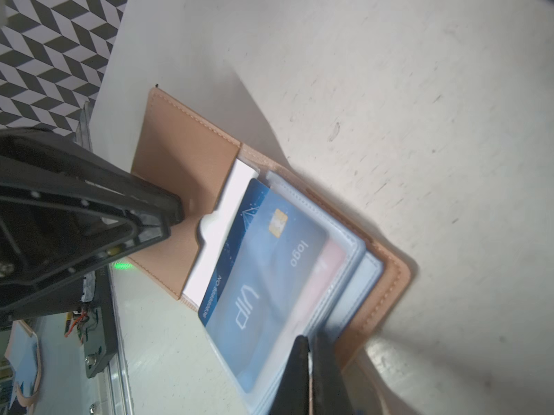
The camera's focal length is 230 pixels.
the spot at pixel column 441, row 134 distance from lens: 3.1 inches
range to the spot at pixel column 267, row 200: 4.3 inches
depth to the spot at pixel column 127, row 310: 9.1 inches
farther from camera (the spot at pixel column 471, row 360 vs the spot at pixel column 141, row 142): the spot at pixel column 141, row 142
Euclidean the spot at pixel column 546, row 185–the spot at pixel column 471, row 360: 2.1 inches
